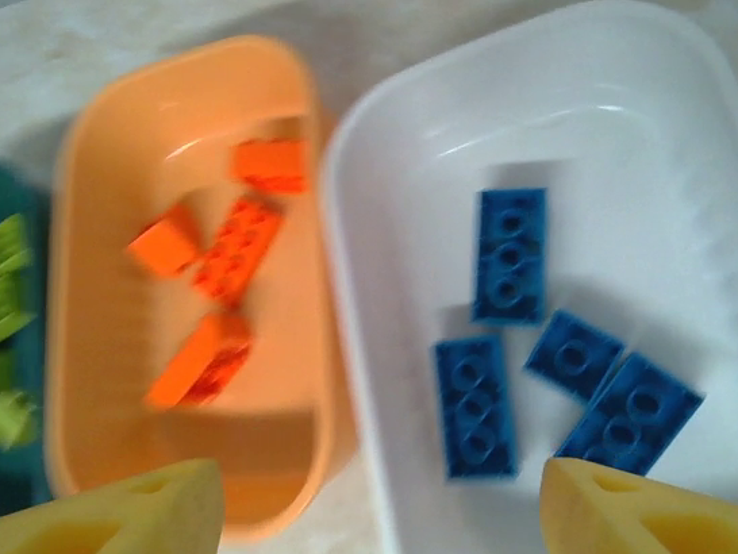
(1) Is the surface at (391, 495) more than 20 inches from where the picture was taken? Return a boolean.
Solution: False
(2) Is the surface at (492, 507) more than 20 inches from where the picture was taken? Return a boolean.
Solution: False
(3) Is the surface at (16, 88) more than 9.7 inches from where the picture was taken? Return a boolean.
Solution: True
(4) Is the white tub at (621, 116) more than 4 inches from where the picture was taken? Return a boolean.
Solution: True
